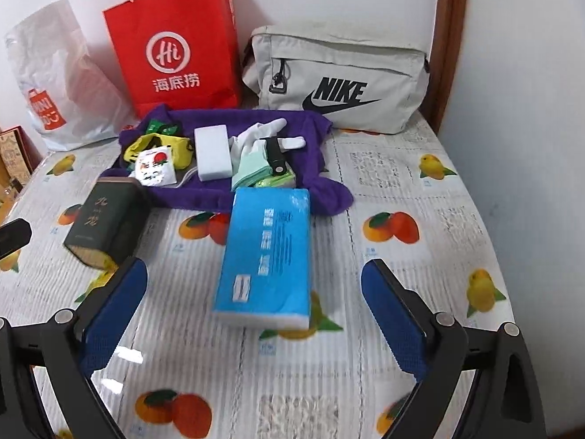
The real-world width of the white foam block is close to 5 cm.
From the viewpoint of this photo, the yellow pouch is 42 cm away.
The distance of the white foam block @ (213, 157) from the blue tissue pack @ (265, 279) is about 21 cm.
In this photo, of the blue tissue pack and the white foam block, the one closer to the camera is the blue tissue pack.
